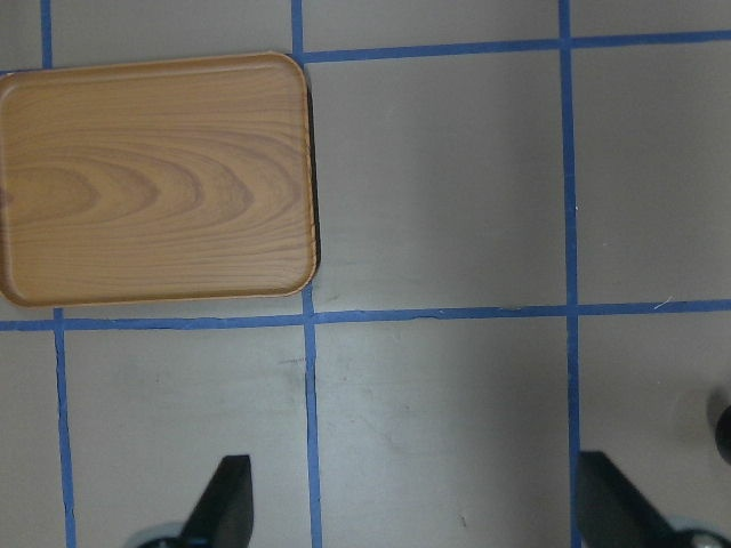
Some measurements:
[INFO] finger alignment to the tray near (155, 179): Left 211 mm, up 111 mm.
[INFO] end effector to the tray axial: 347 mm.
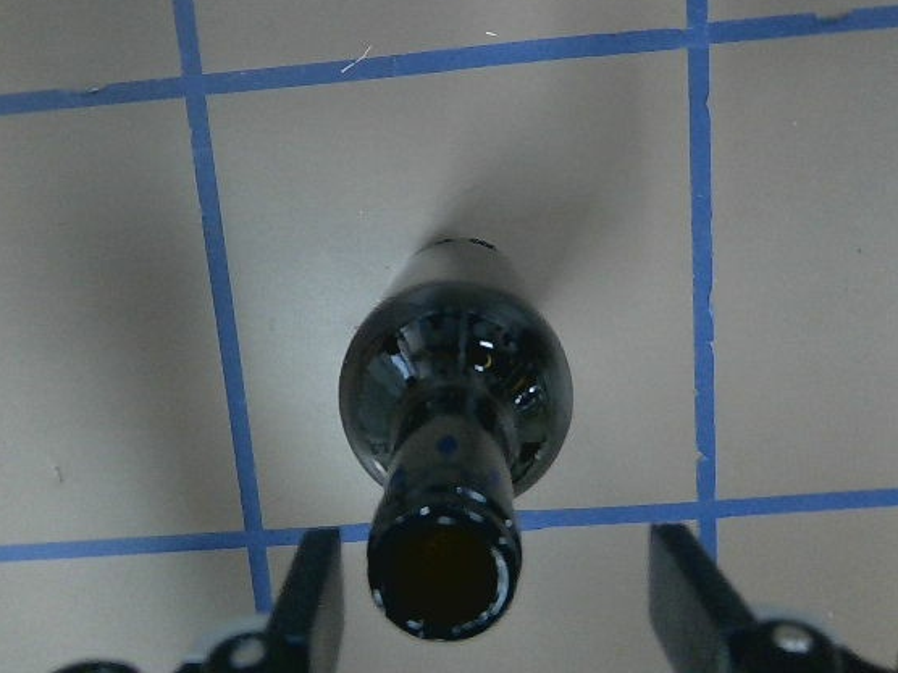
[INFO] finger alignment to the bottle: Left 8 mm, up 27 mm.
[INFO] end effector to the bottle axial: 40 mm.
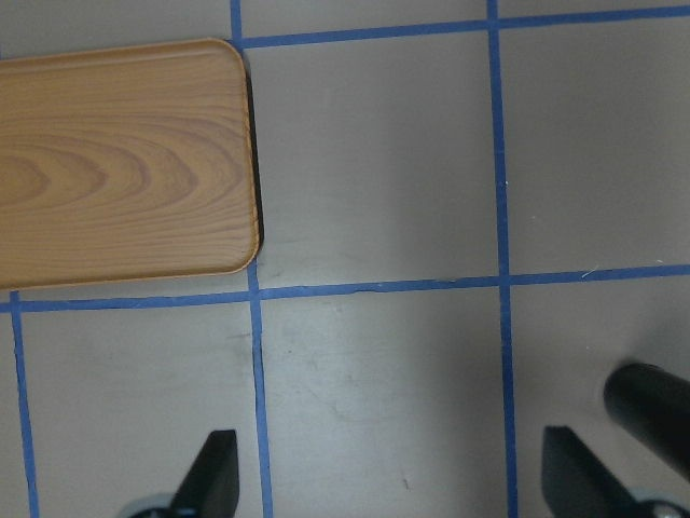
[INFO] finger alignment to the tray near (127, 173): Left 226 mm, up 107 mm.
[INFO] end effector to the tray axial: 335 mm.
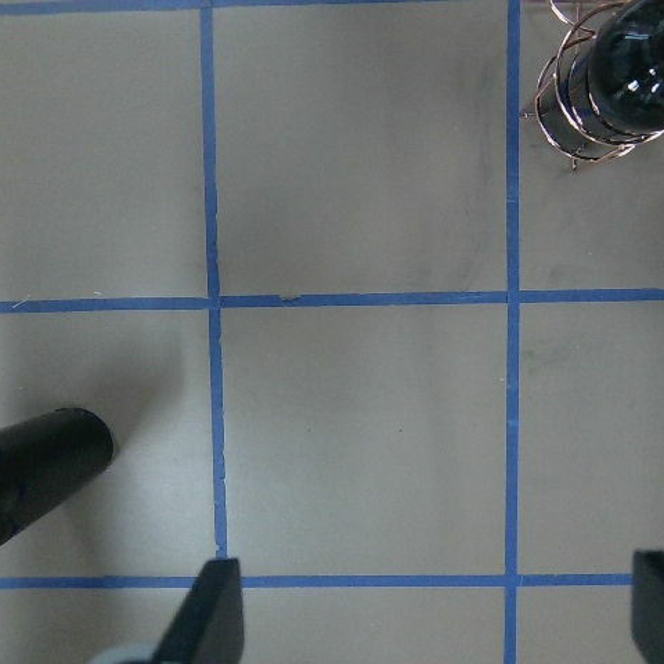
[INFO] end effector to the bottle near (8, 476) axial: 238 mm.
